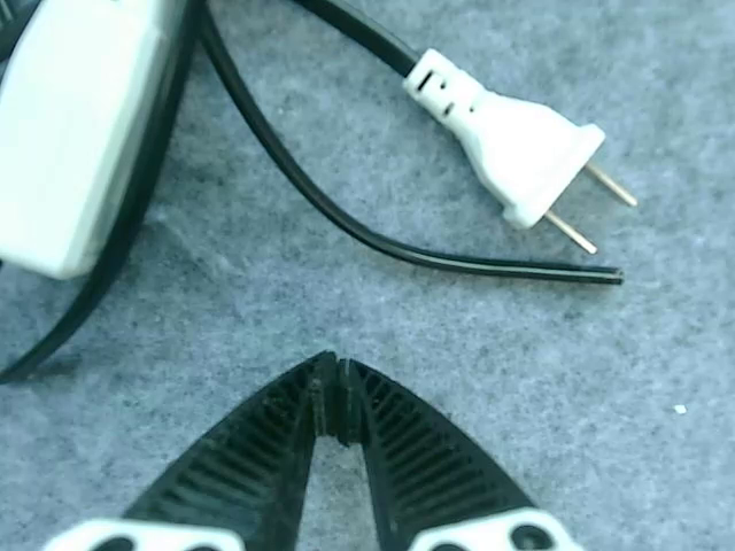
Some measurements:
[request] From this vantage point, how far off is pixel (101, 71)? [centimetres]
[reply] 9.5 cm
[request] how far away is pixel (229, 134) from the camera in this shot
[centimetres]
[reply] 12.7 cm
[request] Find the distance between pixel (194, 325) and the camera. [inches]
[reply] 5.2 in
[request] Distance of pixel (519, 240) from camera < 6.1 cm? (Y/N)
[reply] N
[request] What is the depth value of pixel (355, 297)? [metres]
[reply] 0.130 m
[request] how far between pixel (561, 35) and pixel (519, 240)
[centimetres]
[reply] 4.9 cm
